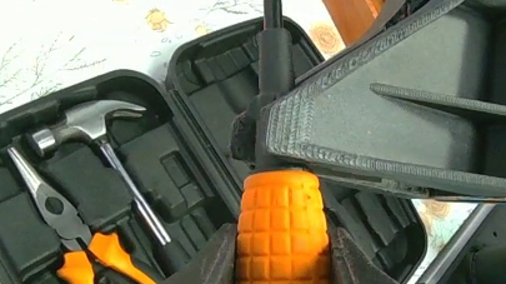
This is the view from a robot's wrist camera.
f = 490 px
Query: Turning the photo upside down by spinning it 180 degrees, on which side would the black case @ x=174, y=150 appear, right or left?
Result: Right
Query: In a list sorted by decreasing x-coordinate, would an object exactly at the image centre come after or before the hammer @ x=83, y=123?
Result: Before
